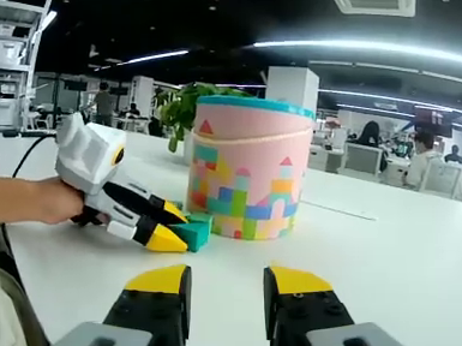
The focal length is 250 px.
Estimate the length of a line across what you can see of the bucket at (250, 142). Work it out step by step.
Actual span ≈ 17.1 cm
Edge pixels: (192, 161), (302, 175)
Span in pixels = √((302 − 192)² + (175 − 161)²) = 111 px
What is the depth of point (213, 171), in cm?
36.2
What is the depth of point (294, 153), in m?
0.351
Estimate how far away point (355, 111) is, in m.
5.066
